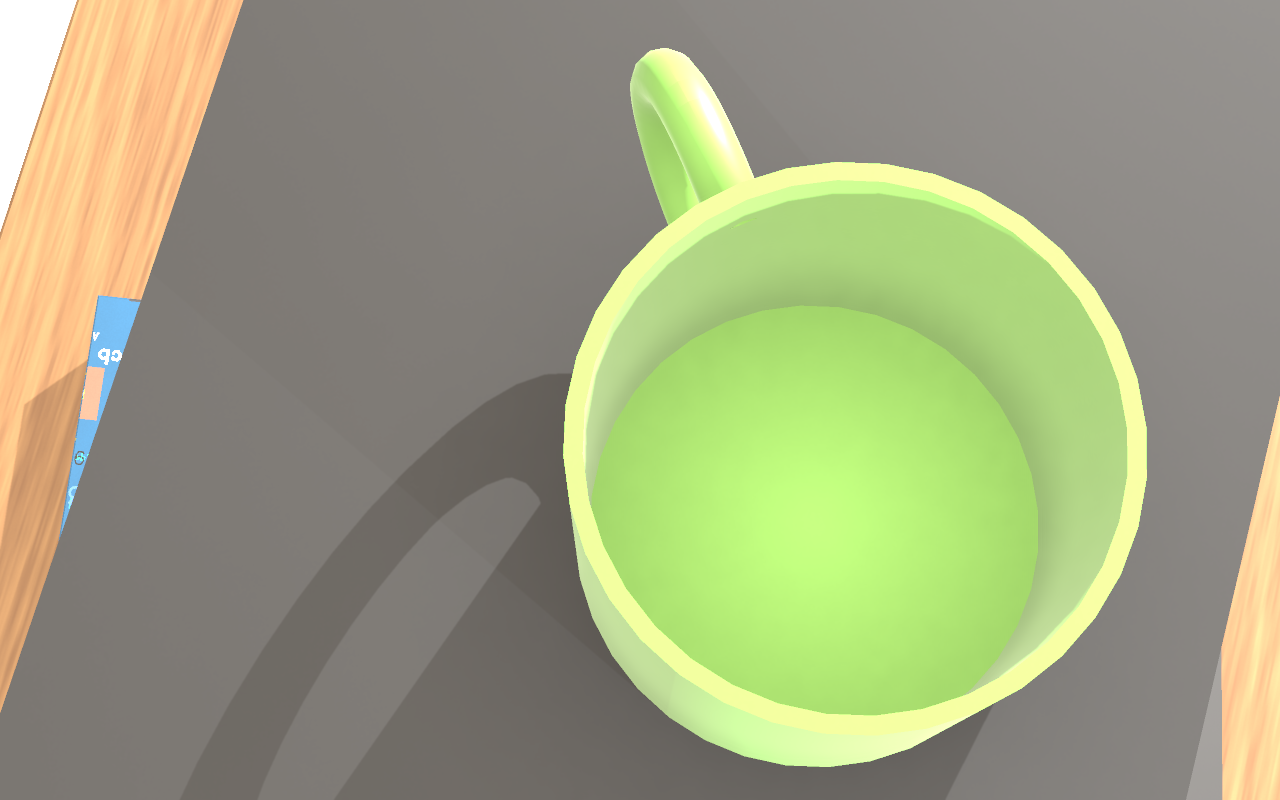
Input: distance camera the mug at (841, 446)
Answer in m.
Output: I'd say 0.442 m.
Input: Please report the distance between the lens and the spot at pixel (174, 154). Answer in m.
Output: Looks like 1.153 m.
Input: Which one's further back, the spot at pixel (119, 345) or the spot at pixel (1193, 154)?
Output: The spot at pixel (119, 345) is further away.
